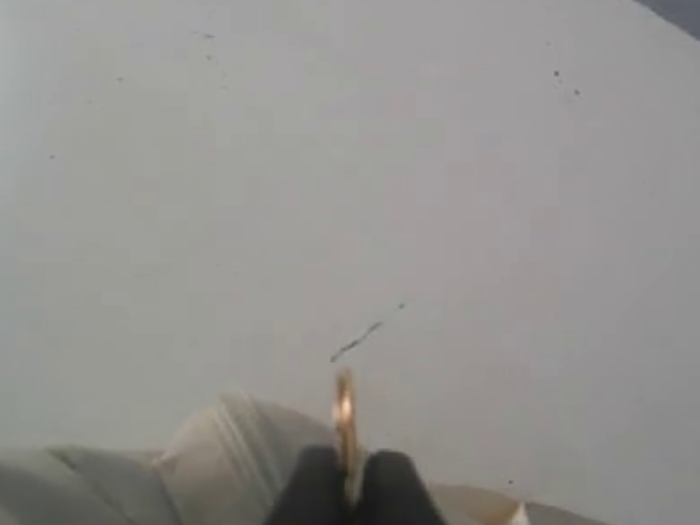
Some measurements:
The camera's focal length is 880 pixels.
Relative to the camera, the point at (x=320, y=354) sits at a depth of 14.8 inches.
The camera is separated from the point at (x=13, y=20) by 20.4 inches.
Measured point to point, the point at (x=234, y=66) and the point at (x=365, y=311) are 6.9 inches apart.
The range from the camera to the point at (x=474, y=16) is 19.8 inches.
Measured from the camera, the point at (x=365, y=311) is 15.3 inches away.
